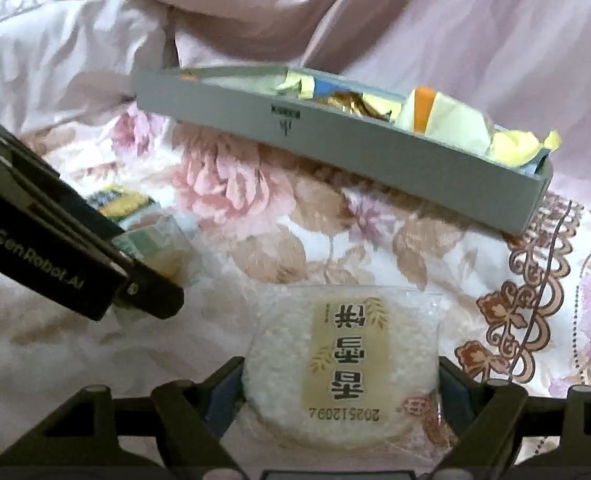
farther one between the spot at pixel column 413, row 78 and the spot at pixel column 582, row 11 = The spot at pixel column 413, row 78
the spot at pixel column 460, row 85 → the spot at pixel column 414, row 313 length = 467 millimeters
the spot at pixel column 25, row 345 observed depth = 179 millimeters
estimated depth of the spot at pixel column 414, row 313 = 137 millimeters
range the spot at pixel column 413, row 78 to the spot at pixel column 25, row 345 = 566 millimeters
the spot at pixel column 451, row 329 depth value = 214 millimeters
